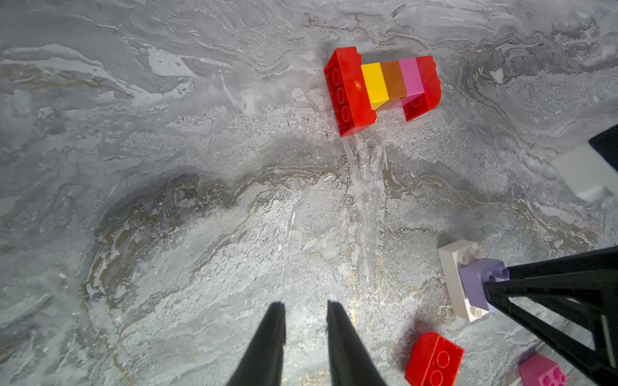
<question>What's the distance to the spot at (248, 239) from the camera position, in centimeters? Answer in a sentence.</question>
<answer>From where the picture was taken, the spot at (248, 239) is about 19.2 cm away.</answer>
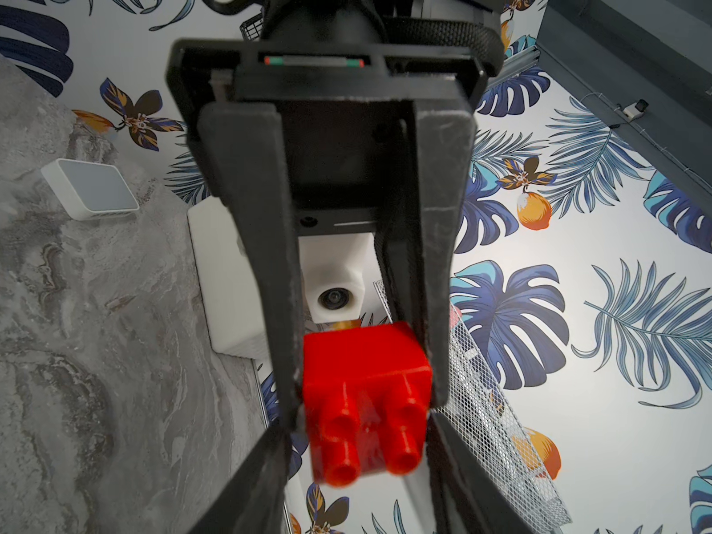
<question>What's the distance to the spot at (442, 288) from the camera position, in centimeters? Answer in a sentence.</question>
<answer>From where the picture was taken, the spot at (442, 288) is about 8.1 cm away.</answer>
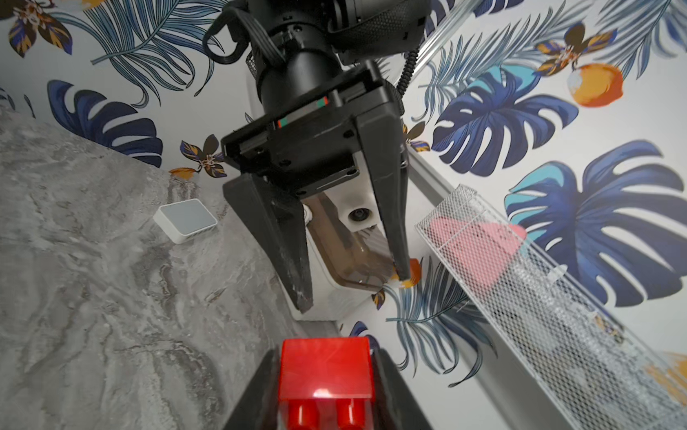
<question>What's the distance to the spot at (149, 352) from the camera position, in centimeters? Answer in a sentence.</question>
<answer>From where the picture was taken, the spot at (149, 352) is about 33.1 cm away.</answer>
